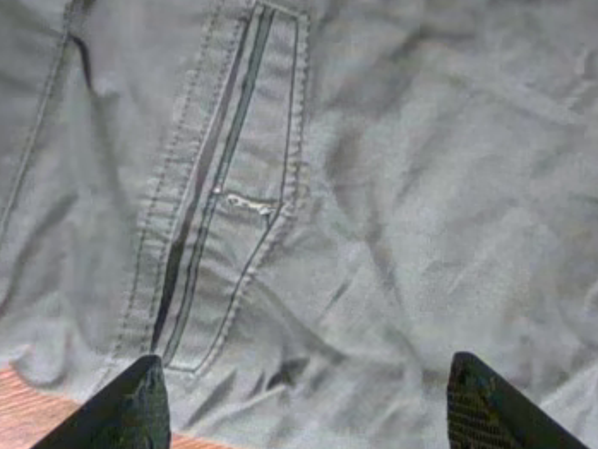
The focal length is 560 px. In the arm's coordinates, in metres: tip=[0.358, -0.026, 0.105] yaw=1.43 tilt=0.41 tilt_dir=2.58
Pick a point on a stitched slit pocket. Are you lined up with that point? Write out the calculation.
Stitched slit pocket: pixel (228, 187)
Spot straight below the gripper: (258, 260)
Offset right in the image ≈ -0.010 m
Offset up in the image ≈ 0.026 m
Image right, in the arm's axes = (cos(yaw), sin(yaw)) = (cos(1.43), sin(1.43)) = (0.140, 0.990)
Image up, in the arm's axes = (-sin(yaw), cos(yaw)) = (-0.990, 0.140)
Move = offset right × image right + offset up × image up = -0.010 × (0.140, 0.990) + 0.026 × (-0.990, 0.140) = (-0.027, -0.006) m
Target = tip + move = (0.358, -0.026) + (-0.027, -0.006) = (0.331, -0.032) m
Distance to move = √((-0.027)² + (-0.006)²) = 0.028 m
Lined up (within 0.02 m)? 0.028 ≥ 0.02, so no
